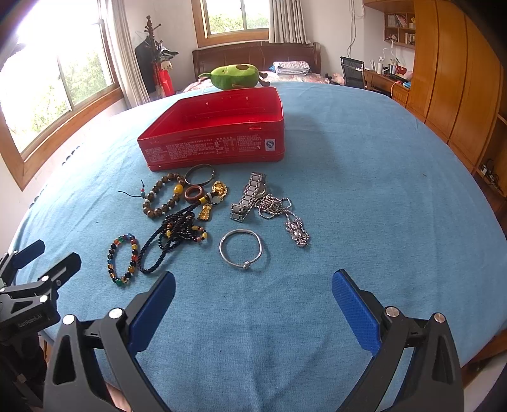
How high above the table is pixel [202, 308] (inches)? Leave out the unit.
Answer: 0.0
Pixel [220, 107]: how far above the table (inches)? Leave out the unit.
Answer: 0.9
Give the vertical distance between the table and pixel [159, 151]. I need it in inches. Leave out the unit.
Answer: 1.6
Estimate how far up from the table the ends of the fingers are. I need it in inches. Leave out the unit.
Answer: 2.4
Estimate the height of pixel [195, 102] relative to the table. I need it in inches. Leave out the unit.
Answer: 2.0
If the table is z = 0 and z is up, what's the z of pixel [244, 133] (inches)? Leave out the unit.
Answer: 2.1
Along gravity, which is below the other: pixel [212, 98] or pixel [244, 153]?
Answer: pixel [244, 153]
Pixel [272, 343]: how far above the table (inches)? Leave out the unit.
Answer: 0.0
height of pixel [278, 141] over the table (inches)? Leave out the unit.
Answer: 1.4
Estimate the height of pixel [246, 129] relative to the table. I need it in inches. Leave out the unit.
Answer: 2.3
